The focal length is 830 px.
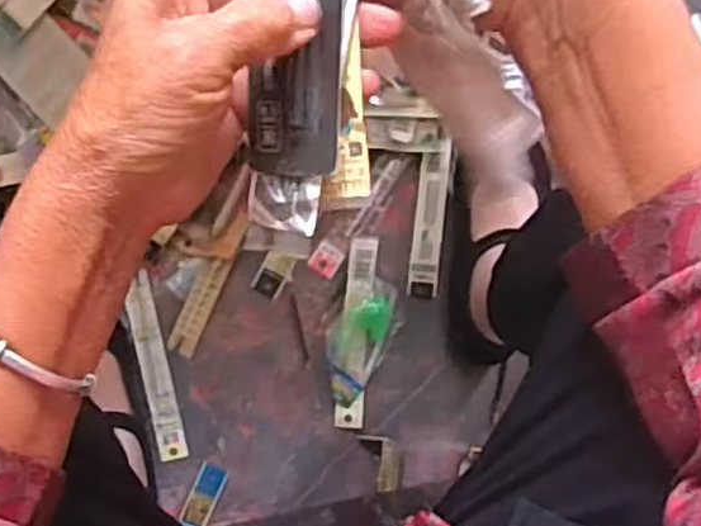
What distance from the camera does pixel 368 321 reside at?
0.761 meters

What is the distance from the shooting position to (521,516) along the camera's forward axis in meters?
0.399

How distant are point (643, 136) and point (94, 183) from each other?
183 mm

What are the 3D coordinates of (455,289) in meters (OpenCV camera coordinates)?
(0.091, 0.027, 0.743)

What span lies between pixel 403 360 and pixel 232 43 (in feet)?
1.778

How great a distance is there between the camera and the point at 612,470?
1.257ft

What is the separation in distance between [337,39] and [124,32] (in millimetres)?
74

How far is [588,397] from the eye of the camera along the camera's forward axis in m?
0.401

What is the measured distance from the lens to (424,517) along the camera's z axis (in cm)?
39.4

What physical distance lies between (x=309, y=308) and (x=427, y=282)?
4.43 inches

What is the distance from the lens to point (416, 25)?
0.341 meters

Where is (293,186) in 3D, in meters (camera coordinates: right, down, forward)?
(-0.022, -0.027, 0.315)

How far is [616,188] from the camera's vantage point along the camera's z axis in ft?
1.010

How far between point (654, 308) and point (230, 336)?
50.4cm

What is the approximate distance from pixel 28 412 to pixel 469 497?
254 millimetres

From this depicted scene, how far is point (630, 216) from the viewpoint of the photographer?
30.4 centimetres

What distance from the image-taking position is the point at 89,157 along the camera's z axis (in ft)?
0.888

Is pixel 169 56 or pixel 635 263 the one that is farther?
pixel 635 263

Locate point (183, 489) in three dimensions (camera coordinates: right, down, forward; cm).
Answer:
(-15.6, 21.1, 73.8)
